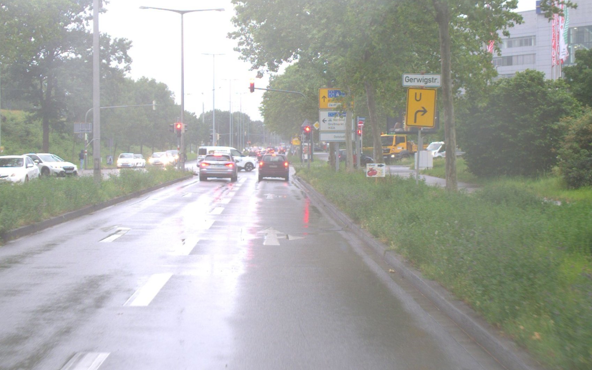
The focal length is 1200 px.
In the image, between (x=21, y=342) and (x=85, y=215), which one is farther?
(x=85, y=215)

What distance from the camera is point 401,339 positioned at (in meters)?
23.0

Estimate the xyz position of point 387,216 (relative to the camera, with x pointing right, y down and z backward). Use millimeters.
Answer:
(1652, 574, -21731)

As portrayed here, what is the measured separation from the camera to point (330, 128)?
66.0m

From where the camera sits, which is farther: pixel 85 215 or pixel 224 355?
pixel 85 215

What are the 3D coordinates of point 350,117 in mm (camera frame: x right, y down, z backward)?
(3009, -3690, -65877)

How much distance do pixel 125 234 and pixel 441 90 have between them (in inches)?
259

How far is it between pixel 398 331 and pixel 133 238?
5527 millimetres

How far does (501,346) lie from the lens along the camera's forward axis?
361 inches

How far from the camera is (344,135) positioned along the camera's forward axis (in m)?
66.0

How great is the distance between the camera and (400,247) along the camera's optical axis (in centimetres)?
1749

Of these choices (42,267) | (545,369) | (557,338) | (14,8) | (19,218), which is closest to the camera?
(545,369)

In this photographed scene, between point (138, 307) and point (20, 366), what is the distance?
3.19 m

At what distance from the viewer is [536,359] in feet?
27.1

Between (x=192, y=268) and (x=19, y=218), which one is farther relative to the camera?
(x=19, y=218)

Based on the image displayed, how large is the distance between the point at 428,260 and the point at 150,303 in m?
4.09

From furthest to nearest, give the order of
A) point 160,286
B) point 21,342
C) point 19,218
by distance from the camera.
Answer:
point 19,218, point 160,286, point 21,342

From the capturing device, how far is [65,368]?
27.8ft

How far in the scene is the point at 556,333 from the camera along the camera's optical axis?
8.67 meters

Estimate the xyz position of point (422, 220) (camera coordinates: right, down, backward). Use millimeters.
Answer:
(1976, 547, -18752)

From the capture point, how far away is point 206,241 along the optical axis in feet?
67.1

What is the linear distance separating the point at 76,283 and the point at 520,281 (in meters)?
5.72

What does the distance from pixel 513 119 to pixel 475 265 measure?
44.7 metres
